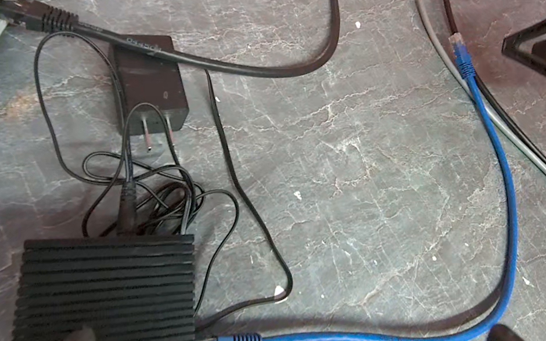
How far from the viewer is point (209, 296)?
0.710 feet

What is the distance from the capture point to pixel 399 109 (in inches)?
13.16

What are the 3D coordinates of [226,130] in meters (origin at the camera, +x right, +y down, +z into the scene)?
(-0.030, -0.025, 0.257)

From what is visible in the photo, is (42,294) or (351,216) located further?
(351,216)

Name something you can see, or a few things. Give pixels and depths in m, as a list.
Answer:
- black ribbed switch (104, 298): 0.165 m
- black plug (31, 13): 0.198 m
- black power adapter (149, 83): 0.218 m

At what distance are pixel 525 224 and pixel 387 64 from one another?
0.594 feet

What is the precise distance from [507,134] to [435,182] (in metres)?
0.13

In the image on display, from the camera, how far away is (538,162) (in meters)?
0.38

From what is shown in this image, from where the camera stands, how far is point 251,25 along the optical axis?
30.0 cm

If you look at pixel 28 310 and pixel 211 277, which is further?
pixel 211 277

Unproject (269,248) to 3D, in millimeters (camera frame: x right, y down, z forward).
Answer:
(-2, 42, 240)

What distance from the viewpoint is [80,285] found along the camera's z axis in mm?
162

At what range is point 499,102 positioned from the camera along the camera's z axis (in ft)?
1.33

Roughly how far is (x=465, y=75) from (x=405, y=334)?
248mm

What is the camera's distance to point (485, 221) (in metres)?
0.33

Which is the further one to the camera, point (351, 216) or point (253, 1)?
point (253, 1)

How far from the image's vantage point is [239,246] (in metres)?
0.23

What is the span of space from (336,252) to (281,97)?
10.8 centimetres
